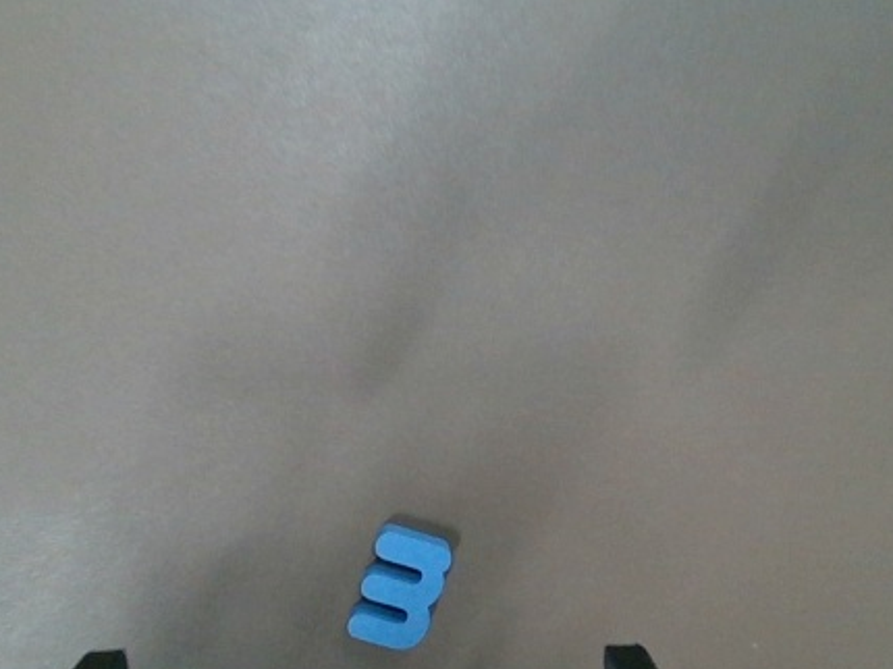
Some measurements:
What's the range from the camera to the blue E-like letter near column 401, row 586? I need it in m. Roughly 0.243 metres.
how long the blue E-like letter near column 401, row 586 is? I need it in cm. It comes to about 3.8 centimetres.
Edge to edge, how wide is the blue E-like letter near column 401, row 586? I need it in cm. I'd say 2.3 centimetres.
